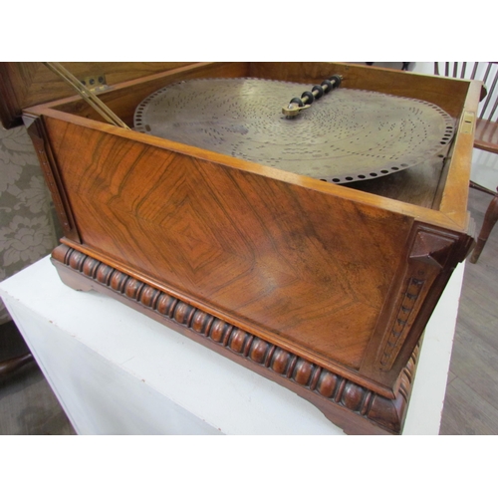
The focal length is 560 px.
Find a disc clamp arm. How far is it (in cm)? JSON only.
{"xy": [311, 96], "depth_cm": 79.8}
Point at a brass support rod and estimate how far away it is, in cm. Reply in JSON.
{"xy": [86, 95], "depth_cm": 64.6}
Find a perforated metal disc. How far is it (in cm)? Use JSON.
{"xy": [299, 138], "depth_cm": 69.2}
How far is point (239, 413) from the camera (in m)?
0.651
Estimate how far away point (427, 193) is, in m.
0.664
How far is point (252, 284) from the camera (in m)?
0.625
